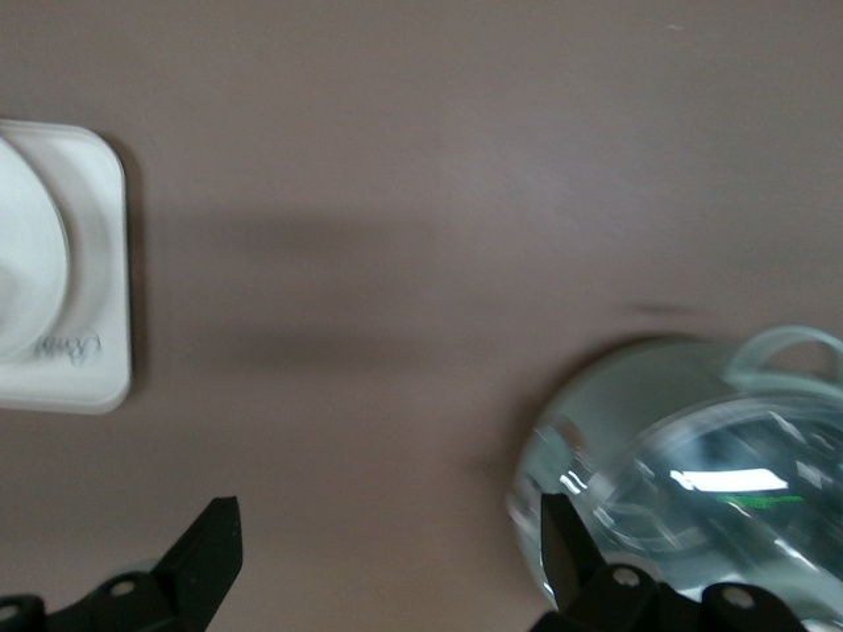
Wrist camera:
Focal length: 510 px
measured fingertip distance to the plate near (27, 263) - 40.0 cm
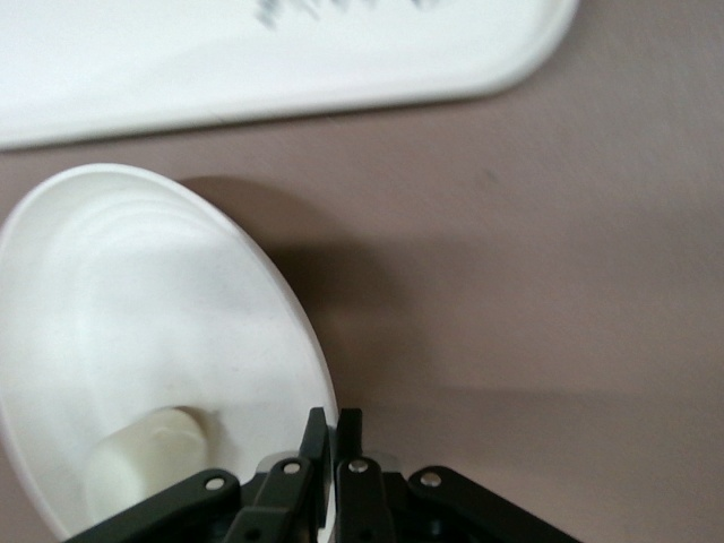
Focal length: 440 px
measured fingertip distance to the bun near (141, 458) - 8.7 cm
